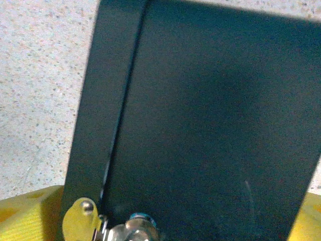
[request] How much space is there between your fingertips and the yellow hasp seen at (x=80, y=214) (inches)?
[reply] About 1.6 inches.
